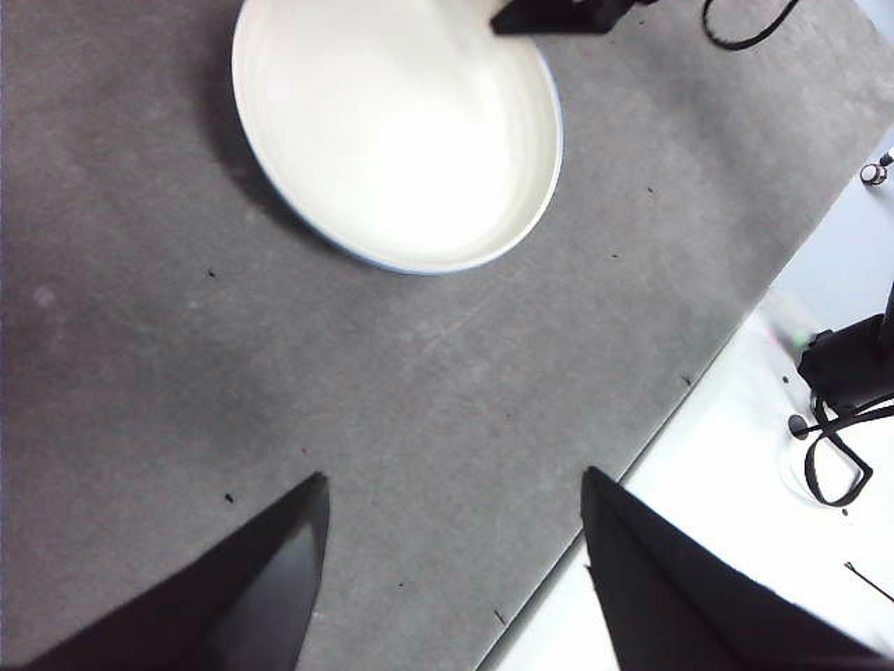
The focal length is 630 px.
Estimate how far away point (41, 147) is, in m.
0.338
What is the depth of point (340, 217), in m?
0.389
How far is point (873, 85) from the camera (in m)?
0.730
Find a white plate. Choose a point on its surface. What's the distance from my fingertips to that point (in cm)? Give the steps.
Where the fingertips would meet: at (462, 488), depth ≈ 12.3 cm
White plate: at (401, 125), depth ≈ 43.7 cm
Forward = object depth - fingertip depth = 43.7 - 12.3 = 31.4 cm
Right of the fingertips ≈ -3.9 cm
Down from the fingertips ≈ -17.5 cm
Total distance = sqrt(forward^2 + right^2 + down^2) = sqrt(31.4^2 + (-3.9)^2 + (-17.5)^2) = 36.2 cm
